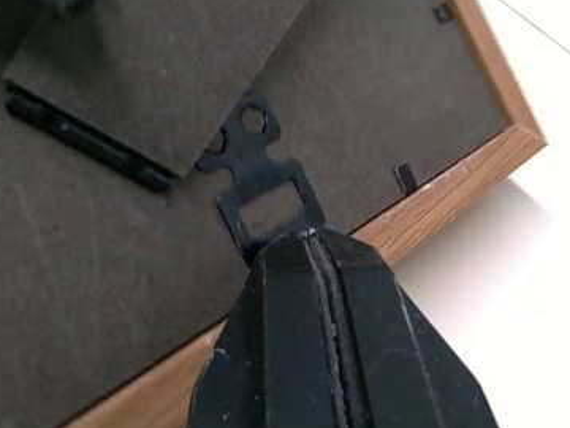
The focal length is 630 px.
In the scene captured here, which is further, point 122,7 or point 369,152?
point 369,152

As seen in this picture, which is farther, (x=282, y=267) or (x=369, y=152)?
(x=369, y=152)

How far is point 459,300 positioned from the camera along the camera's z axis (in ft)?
0.54

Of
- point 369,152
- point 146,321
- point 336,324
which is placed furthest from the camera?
point 369,152

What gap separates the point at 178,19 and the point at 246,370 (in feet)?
0.23

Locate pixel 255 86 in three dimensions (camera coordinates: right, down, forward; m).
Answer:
(-0.006, -0.025, 0.123)

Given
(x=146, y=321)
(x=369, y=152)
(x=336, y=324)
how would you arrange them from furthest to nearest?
(x=369, y=152) → (x=146, y=321) → (x=336, y=324)

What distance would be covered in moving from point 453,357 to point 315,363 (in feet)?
0.06

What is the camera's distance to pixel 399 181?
0.480ft

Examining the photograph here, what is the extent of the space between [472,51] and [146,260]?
0.11 meters

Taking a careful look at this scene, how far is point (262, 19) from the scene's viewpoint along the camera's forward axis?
121 mm

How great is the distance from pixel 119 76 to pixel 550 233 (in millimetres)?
141

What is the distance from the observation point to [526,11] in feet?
0.91

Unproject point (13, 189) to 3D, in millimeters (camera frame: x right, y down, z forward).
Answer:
(-44, -4, 97)

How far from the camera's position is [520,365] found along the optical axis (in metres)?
0.16

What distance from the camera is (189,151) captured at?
0.11 m

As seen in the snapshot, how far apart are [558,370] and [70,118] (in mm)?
131

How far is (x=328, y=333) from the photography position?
7.0 centimetres

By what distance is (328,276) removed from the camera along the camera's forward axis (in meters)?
0.08

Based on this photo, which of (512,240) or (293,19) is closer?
(293,19)

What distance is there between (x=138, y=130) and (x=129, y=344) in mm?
36

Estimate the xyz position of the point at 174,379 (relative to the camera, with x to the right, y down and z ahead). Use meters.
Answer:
(-0.018, 0.028, 0.104)

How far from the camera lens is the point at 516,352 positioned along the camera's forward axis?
0.16 meters
